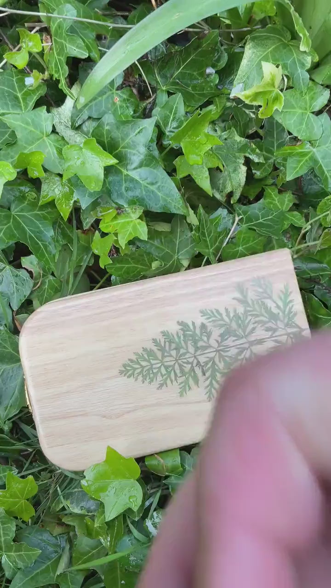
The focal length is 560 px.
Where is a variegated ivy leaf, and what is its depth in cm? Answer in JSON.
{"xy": [275, 54], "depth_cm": 30.8}
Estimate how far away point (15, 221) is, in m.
0.33
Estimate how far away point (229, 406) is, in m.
0.15
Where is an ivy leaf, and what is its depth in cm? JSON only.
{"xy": [136, 166], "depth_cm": 30.8}
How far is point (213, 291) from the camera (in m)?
0.32
